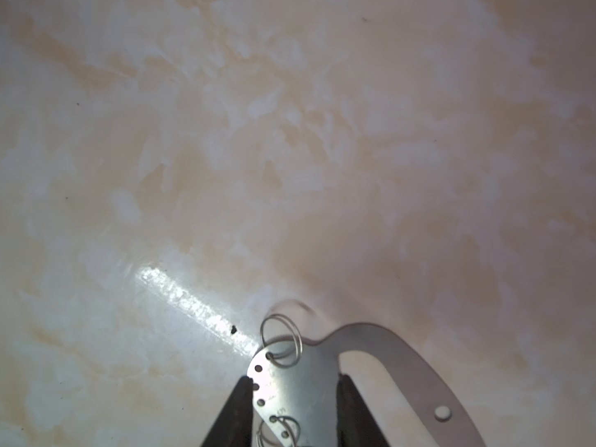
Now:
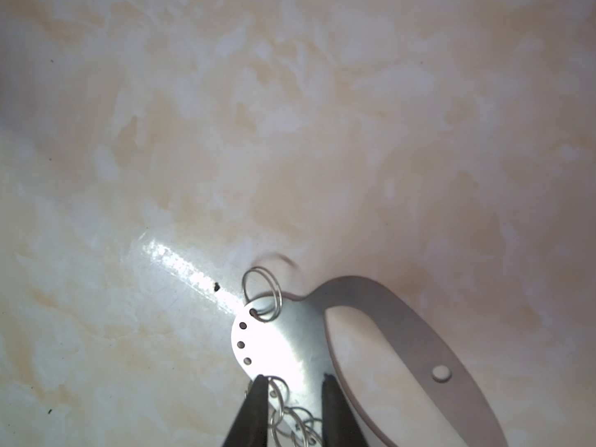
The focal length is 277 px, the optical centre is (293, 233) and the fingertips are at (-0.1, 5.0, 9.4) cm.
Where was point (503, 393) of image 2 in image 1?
[496, 431]
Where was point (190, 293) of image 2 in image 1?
[206, 335]
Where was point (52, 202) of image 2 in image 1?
[64, 241]
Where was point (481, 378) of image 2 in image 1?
[477, 418]
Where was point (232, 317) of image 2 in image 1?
[247, 359]
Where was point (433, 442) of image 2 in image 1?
out of view
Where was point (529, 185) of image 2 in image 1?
[523, 250]
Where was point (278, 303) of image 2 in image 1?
[298, 351]
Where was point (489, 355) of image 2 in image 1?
[484, 397]
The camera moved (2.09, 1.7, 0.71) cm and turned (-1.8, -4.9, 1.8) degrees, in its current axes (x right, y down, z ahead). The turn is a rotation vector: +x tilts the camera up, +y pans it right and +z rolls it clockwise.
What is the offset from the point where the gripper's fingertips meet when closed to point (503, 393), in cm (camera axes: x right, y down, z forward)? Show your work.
Same point in image 1: (496, 431)
Lens distortion: small
Without the rotation = (496, 431) rotated by (1.8, 4.9, -1.8) degrees = (536, 424)
Parallax in x = 536 - 503 = 33 px
Pixels from centre = 536 - 293 = 243 px
Depth = (focal length * move right - pixels from centre * move ahead) / parallax = (277 * 2.09 - 243 * 0.71) / 33 = (578.93 - 172.53) / 33 = 406.4 / 33 = 12.3 cm
Right of the camera: about 9.4 cm
Down from the camera: about 6.7 cm
From the fingertips = (right, down, depth) - fingertips = (9.4, 6.7, 12.3) - (-0.1, 5.0, 9.4) = (9.5, 1.7, 2.9) cm
Between the fingers? no
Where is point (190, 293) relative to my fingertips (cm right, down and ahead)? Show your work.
Same point in image 1: (206, 335)
Lens distortion: small
Without the rotation = (206, 335) rotated by (1.8, 4.9, -1.8) degrees = (235, 325)
Parallax in x = 235 - 190 = 45 px
Pixels from centre = 235 - 293 = -58 px
Depth = (focal length * move right - pixels from centre * move ahead) / parallax = (277 * 2.09 - (-58) * 0.71) / 45 = (578.93 - (-41.18)) / 45 = 620.11 / 45 = 13.8 cm
Right of the camera: about -5.1 cm
Down from the camera: about 2.8 cm
From the fingertips = (right, down, depth) - fingertips = (-5.1, 2.8, 13.8) - (-0.1, 5.0, 9.4) = (-5.0, -2.2, 4.4) cm
Between the fingers? no
